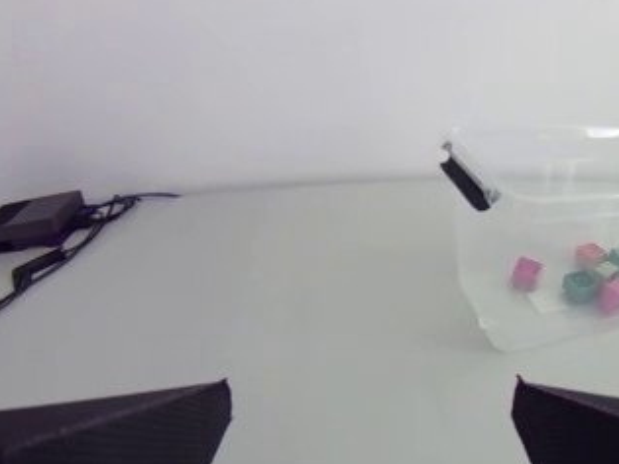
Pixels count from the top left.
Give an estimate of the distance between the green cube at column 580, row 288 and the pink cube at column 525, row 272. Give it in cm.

7.3 centimetres

